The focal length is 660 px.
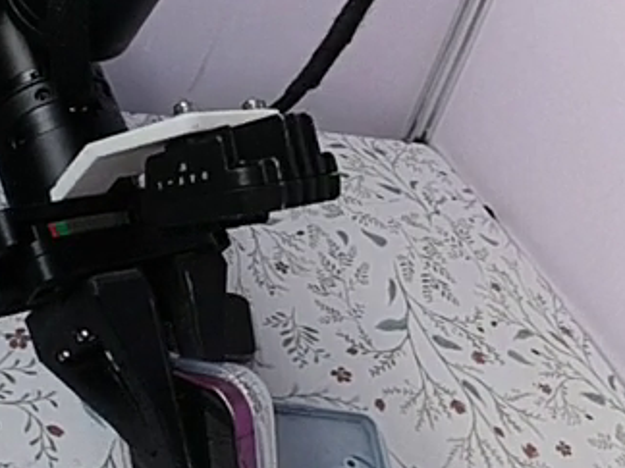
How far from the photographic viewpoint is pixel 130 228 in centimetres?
21.0

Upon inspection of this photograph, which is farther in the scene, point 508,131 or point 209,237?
point 508,131

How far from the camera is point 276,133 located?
0.520 ft

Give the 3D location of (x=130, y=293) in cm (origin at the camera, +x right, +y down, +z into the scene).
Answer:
(-5.7, 1.9, 20.0)

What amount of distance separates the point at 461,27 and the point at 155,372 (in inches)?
32.06

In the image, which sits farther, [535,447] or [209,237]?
[535,447]

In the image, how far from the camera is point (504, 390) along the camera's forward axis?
56.5 centimetres

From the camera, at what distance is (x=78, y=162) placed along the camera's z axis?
0.20 meters

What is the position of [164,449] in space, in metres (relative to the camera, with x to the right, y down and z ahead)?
(-0.048, 0.073, 0.208)

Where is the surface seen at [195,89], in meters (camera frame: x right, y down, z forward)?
(-0.149, -0.187, 0.825)

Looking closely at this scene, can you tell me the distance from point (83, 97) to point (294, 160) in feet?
0.37

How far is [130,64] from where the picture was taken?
30.28 inches

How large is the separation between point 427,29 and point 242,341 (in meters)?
0.59

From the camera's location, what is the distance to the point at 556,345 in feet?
2.12

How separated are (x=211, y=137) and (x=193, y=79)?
0.69 meters

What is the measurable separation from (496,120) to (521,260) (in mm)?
207

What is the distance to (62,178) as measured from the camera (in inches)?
7.81

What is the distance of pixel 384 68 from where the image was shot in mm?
916

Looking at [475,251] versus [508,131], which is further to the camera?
[508,131]

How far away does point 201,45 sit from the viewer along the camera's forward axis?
0.79m

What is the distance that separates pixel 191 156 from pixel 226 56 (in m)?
0.69

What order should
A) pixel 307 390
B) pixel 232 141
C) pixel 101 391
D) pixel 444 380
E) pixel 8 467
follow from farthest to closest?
pixel 444 380 > pixel 307 390 > pixel 8 467 > pixel 101 391 > pixel 232 141

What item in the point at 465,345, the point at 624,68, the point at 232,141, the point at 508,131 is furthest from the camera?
the point at 508,131
